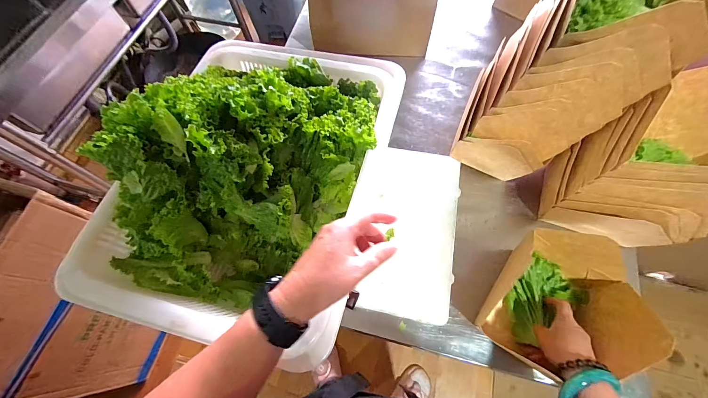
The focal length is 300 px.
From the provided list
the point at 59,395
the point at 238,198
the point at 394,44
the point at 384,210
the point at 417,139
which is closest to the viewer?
the point at 238,198

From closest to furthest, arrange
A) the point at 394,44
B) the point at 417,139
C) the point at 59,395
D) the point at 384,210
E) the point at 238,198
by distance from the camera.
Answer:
the point at 238,198 → the point at 384,210 → the point at 417,139 → the point at 394,44 → the point at 59,395

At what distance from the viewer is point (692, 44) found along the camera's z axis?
0.978ft

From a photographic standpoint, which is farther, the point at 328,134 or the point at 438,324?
the point at 438,324

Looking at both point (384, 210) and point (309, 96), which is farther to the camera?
point (384, 210)

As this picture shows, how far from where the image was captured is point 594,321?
45.4cm

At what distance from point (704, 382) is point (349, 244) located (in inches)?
66.52

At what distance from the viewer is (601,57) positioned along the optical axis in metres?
0.331

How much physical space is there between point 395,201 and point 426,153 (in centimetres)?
12.8

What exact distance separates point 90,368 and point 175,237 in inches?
35.33

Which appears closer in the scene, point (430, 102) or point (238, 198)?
point (238, 198)

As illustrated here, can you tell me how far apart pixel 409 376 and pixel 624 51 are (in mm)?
1125

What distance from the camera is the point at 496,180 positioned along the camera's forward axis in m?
0.598

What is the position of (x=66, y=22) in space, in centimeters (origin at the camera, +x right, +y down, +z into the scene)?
(-80.8, -49.6, 84.2)

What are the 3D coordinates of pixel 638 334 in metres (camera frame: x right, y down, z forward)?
(0.364, 0.174, 0.384)

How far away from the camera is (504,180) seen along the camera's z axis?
0.592 meters

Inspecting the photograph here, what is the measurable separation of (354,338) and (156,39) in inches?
75.17

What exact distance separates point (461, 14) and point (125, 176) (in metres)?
0.867

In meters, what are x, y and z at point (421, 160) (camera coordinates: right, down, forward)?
(0.137, -0.080, 0.614)

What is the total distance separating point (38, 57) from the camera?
31.51 inches

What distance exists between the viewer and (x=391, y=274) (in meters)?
0.525

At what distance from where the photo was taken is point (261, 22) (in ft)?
5.698

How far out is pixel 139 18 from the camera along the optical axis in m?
1.083
